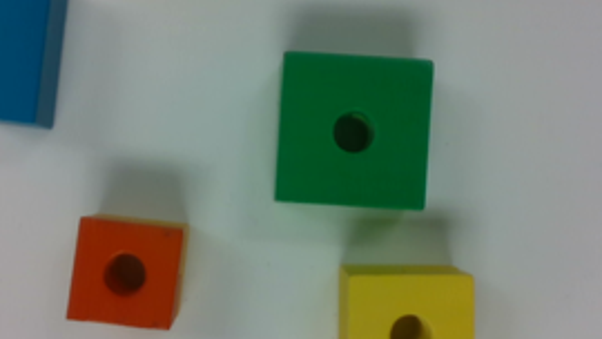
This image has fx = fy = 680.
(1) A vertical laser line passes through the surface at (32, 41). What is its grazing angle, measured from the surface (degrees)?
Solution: Around 89°
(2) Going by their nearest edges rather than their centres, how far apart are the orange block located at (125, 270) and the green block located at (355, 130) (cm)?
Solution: Around 3.7 centimetres
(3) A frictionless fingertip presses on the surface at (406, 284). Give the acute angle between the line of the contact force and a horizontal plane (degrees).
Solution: Around 89°
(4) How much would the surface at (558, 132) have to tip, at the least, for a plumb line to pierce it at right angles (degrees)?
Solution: Around 0°
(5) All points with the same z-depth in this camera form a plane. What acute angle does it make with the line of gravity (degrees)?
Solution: Around 85°
